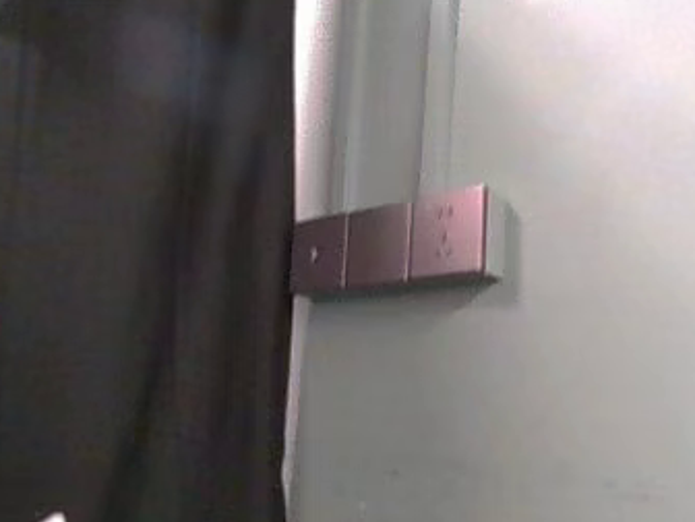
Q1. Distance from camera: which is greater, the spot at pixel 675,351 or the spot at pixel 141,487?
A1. The spot at pixel 141,487.

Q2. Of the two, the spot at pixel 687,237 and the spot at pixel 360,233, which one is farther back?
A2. The spot at pixel 360,233.

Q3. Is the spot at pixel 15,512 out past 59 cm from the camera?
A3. Yep.

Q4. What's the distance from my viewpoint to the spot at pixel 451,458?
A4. 78.5 cm.

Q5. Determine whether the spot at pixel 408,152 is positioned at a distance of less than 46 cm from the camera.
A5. Nope.

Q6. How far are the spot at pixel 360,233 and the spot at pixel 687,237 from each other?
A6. 32.2 cm.

